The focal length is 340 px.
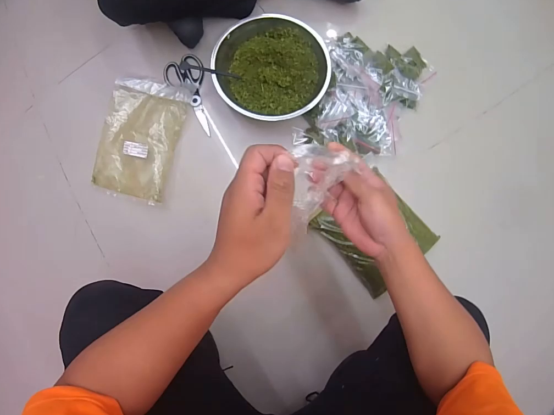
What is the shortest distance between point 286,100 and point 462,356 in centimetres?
54.4

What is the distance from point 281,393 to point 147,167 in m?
0.57

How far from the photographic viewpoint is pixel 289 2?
692 mm

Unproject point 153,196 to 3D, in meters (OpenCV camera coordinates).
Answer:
(-0.246, -0.023, 0.647)

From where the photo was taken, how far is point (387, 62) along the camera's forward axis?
0.67m

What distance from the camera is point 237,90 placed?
0.66 meters

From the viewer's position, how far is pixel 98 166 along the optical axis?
2.207ft

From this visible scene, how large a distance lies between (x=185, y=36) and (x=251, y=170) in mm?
483

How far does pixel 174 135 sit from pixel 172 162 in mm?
57

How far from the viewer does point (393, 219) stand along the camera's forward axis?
401 millimetres

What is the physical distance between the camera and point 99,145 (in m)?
0.68

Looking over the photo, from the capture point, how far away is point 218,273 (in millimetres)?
293

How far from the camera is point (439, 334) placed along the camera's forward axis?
360mm

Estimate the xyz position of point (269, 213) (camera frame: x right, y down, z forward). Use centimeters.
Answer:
(-0.7, 0.5, 28.8)

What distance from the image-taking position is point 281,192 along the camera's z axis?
0.29m

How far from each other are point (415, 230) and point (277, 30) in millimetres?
494

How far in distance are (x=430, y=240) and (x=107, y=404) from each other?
62.8cm

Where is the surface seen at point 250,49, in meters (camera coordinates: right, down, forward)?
(-0.044, -0.322, 0.638)
